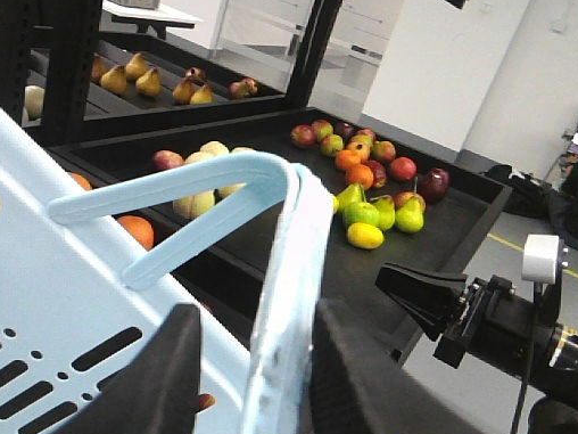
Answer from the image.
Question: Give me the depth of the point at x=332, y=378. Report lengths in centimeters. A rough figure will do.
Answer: 10 cm

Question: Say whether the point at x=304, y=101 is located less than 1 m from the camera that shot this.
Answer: No

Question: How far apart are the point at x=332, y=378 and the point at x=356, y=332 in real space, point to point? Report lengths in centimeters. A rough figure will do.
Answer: 1 cm

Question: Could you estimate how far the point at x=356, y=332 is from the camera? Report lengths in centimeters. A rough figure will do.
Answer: 10 cm

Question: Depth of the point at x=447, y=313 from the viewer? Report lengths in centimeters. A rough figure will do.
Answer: 48 cm

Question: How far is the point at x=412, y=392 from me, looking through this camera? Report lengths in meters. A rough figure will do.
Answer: 0.09 m

